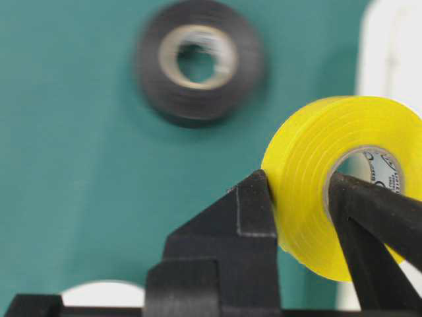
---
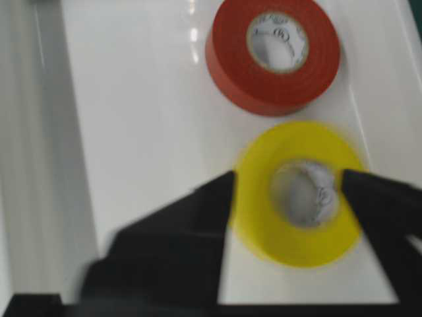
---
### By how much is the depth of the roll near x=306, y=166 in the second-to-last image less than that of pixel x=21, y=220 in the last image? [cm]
3.3 cm.

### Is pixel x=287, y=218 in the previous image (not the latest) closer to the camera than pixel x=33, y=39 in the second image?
Yes.

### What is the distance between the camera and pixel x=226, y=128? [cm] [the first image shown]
24.8 cm.

